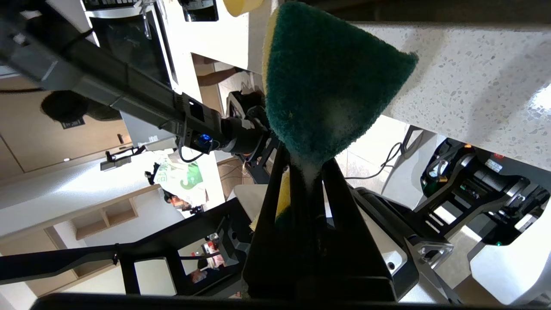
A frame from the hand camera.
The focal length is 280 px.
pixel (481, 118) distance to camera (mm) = 241
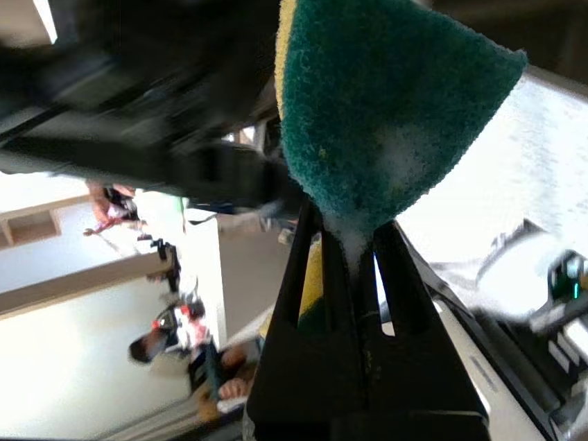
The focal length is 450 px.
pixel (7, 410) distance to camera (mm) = 3777
